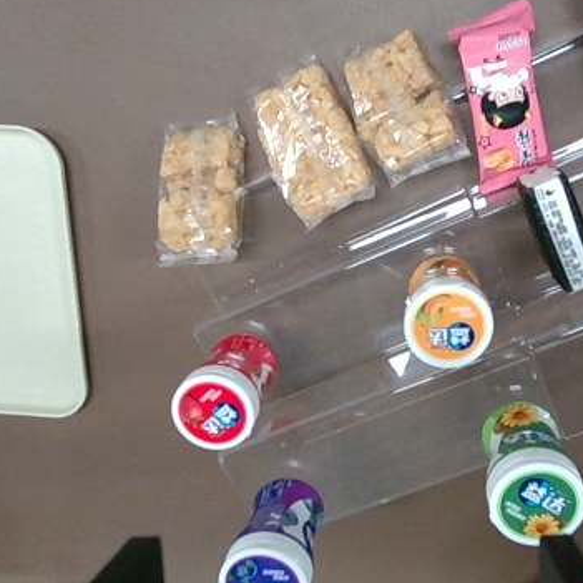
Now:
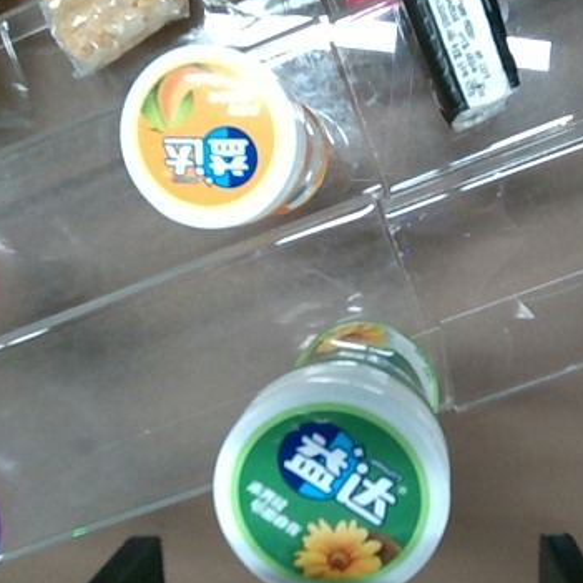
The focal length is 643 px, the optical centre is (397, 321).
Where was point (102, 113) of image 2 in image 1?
[304, 234]
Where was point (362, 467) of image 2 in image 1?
[552, 493]
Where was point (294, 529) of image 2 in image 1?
[523, 518]
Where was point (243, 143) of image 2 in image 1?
[467, 329]
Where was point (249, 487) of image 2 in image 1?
[505, 503]
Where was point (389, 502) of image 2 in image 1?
[563, 506]
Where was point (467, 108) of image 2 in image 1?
[572, 291]
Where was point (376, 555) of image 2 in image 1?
[556, 526]
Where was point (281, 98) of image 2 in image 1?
[485, 305]
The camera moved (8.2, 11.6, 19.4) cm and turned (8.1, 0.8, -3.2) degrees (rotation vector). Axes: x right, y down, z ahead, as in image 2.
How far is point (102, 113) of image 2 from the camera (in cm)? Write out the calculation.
Match in image 1: (304, 234)
Lens distortion: small
Without the rotation = (304, 234) rotated by (-8.1, -0.8, 3.2) degrees = (298, 320)
Parallax in y = 320 - 113 = 207 px
Pixels from centre = 320 - 321 = -1 px
Depth = (focal length * move down - pixels from centre * move ahead) / parallax = (643 * 11.6 - (-1) * 19.4) / 207 = (7458.8 - (-19.4)) / 207 = 7478.2 / 207 = 36.1 cm
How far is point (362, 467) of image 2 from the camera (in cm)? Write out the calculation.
Match in image 1: (552, 493)
Lens distortion: small
Without the rotation = (552, 493) rotated by (-8.1, -0.8, 3.2) degrees = (537, 603)
Parallax in x = 537 - 362 = 175 px
Pixels from centre = 537 - 397 = 140 px
Depth = (focal length * move right - pixels from centre * move ahead) / parallax = (643 * 8.2 - 140 * 19.4) / 175 = (5272.6 - 2716) / 175 = 2556.6 / 175 = 14.6 cm
